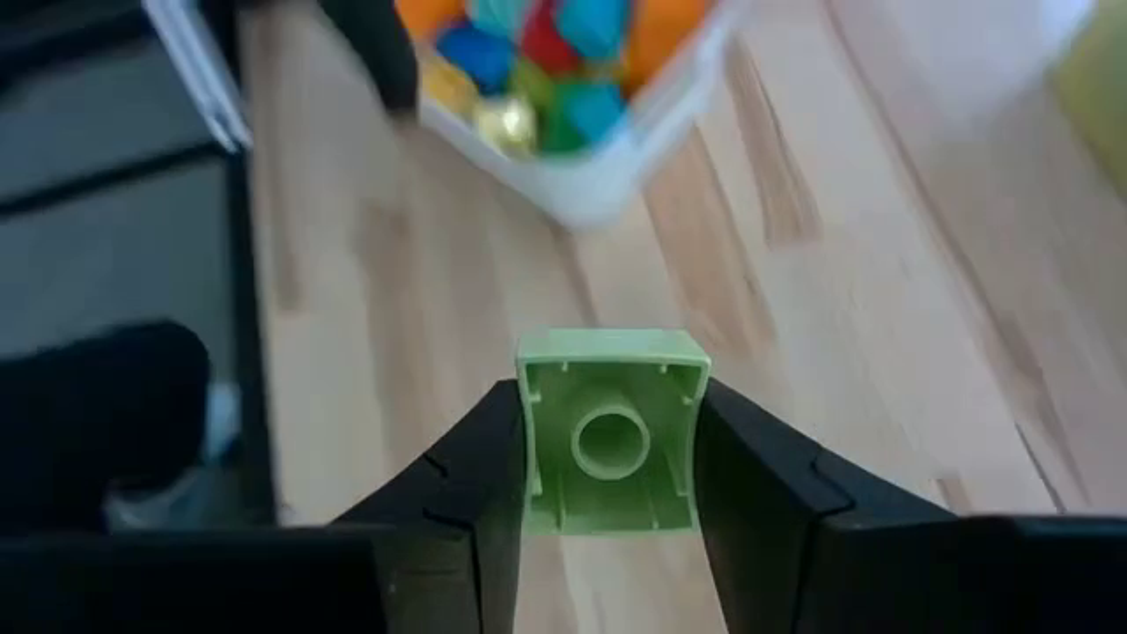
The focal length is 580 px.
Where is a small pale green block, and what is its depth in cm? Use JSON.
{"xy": [611, 381], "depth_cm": 9.6}
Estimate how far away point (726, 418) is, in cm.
8.7
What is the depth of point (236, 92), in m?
0.375
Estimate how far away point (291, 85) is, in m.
0.383
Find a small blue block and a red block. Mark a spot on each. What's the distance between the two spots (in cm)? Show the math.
Small blue block: at (479, 51), depth ≈ 32.4 cm
Red block: at (546, 46), depth ≈ 30.5 cm
Gap in the image plane ≈ 3.9 cm
Depth gap = 32.4 − 30.5 = 1.9 cm
Straight-line distance = √(gap in the image plane² + depth gap²) = √(3.9² + 1.9²) = 4.3 cm
